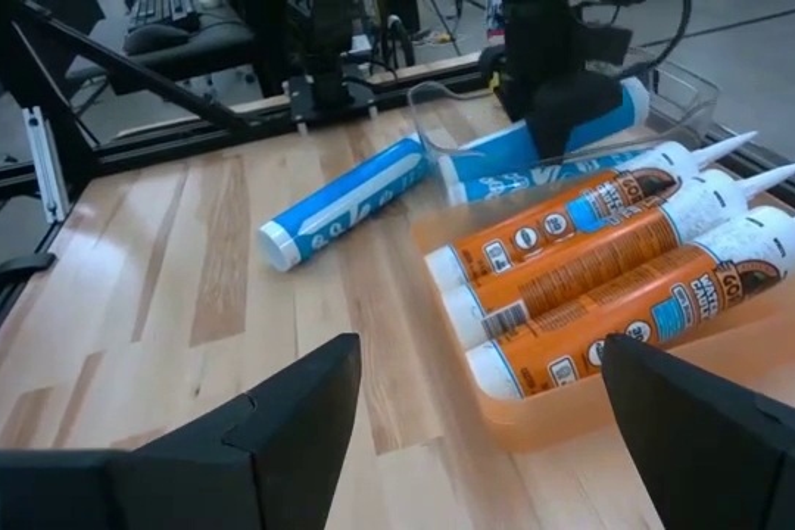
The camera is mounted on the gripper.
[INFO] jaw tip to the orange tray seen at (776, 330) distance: 9.2 inches.
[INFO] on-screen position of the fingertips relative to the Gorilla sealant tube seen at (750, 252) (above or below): Below.
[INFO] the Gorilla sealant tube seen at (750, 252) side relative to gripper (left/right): Right.
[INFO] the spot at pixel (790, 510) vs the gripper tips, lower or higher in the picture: Lower.
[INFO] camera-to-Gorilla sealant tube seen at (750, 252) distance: 10.9 inches.
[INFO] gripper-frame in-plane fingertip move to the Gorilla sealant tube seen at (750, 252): 6.8 inches right, 1.4 inches down.
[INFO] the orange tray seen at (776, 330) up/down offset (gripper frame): 2.8 inches down.
